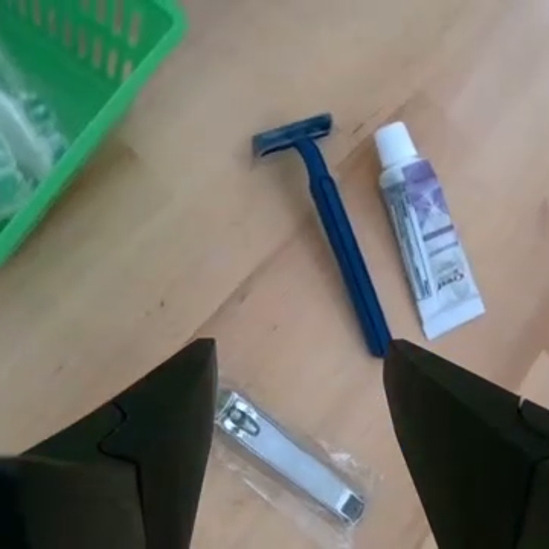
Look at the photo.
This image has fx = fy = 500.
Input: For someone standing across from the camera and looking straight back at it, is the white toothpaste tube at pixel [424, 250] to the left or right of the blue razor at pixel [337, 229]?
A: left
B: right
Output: A
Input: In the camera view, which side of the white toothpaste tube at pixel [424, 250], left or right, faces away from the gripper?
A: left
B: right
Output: B
